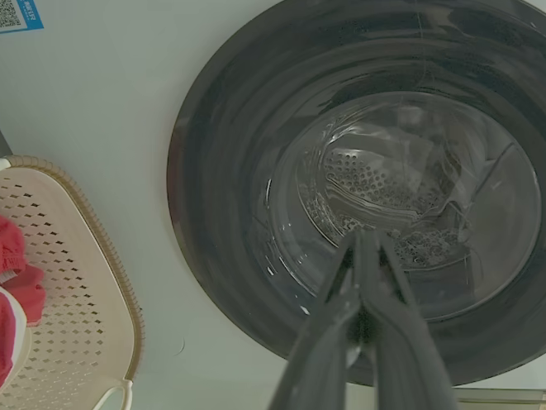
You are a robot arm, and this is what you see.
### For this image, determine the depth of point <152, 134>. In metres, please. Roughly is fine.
0.47 m

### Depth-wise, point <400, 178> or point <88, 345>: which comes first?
Point <400, 178>

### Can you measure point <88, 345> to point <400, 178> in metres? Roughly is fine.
0.44 m

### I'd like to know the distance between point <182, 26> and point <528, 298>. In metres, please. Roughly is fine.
0.46 m

